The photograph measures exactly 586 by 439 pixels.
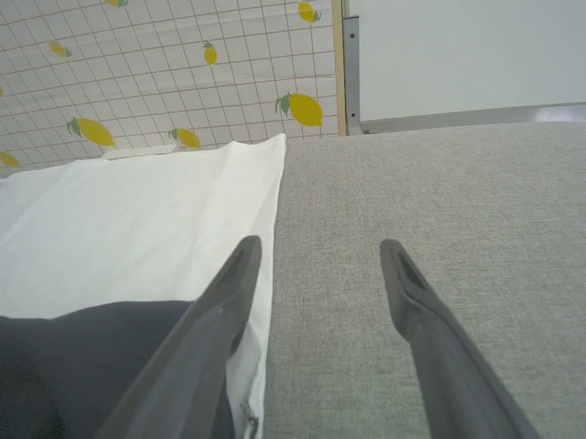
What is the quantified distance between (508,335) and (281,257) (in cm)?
12.0

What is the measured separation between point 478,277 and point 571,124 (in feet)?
0.811

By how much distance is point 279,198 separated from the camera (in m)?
0.223

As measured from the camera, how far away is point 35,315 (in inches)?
6.47

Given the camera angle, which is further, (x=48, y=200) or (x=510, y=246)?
(x=48, y=200)

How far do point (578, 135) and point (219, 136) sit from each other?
2.384ft

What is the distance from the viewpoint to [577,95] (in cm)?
80.1

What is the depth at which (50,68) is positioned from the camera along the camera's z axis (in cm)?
71.3

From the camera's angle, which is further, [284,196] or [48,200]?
[48,200]

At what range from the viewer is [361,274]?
0.538 ft

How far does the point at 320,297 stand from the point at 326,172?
0.119 meters

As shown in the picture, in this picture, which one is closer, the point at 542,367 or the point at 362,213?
the point at 542,367

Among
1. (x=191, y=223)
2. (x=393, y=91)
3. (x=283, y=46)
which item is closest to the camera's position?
(x=191, y=223)

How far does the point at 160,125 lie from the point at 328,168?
69.2 centimetres

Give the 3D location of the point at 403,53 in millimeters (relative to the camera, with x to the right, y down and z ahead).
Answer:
(296, -444, 776)

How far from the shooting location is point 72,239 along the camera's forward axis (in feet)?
0.691

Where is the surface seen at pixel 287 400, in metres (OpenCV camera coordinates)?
(-0.002, 0.074, 0.123)

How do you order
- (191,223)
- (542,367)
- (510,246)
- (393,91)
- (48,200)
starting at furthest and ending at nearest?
(393,91), (48,200), (191,223), (510,246), (542,367)

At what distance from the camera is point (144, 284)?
0.563ft

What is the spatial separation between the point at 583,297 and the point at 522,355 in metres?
0.052

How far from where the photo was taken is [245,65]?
67.8 centimetres

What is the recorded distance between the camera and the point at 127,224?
21.5cm

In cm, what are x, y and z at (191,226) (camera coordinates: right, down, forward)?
(-6.7, 0.5, 20.4)
